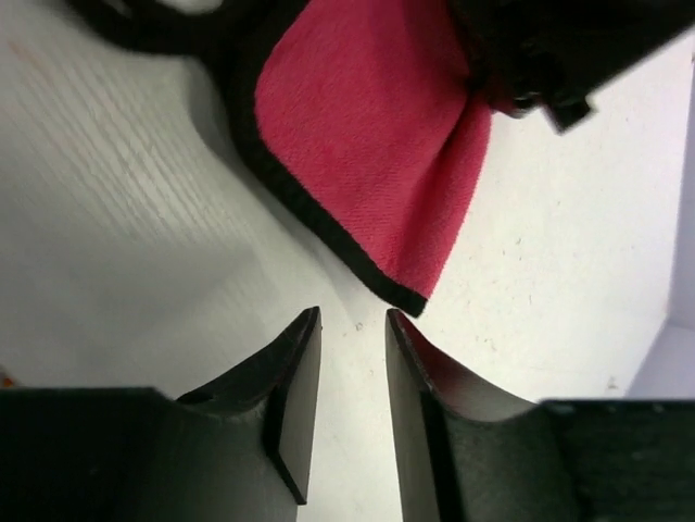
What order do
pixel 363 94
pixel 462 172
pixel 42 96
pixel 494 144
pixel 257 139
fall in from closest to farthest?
pixel 42 96
pixel 257 139
pixel 363 94
pixel 462 172
pixel 494 144

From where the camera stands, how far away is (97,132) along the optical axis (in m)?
0.130

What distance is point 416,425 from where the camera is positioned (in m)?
0.074

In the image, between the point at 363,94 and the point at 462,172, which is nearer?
the point at 363,94

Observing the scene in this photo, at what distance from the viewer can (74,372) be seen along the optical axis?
14.0 centimetres

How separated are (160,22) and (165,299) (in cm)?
9.1

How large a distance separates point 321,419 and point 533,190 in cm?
22.4

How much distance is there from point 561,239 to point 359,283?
23.3 centimetres

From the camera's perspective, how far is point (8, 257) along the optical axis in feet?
0.401

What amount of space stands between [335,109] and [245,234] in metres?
0.060

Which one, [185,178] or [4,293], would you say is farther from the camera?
[185,178]

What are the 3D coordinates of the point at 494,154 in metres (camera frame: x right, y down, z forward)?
(0.089, -0.072, 0.273)

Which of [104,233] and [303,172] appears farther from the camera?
[303,172]

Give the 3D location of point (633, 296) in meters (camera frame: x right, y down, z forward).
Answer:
(0.361, 0.037, 0.550)

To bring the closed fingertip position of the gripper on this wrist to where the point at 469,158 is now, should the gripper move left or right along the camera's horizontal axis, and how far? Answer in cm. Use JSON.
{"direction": "right", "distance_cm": 5.7}

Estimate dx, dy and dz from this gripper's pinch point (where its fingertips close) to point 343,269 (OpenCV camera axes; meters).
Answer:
(-0.005, -0.017, 0.060)

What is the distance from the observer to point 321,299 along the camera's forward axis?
204mm

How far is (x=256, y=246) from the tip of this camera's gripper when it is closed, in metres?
0.054

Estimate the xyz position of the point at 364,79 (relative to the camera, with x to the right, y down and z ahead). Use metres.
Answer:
(0.003, -0.074, 0.169)

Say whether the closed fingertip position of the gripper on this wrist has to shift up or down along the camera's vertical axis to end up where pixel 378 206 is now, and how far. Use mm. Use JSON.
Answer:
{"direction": "up", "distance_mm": 44}

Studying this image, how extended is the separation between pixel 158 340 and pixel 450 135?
15.7 cm

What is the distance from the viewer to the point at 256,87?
0.145 m

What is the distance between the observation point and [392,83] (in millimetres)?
175

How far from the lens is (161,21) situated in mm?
131

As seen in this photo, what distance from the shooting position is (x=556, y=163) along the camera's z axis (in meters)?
0.331

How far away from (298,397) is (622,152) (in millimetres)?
453

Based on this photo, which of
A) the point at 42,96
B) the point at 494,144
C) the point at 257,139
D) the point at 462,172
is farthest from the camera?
the point at 494,144
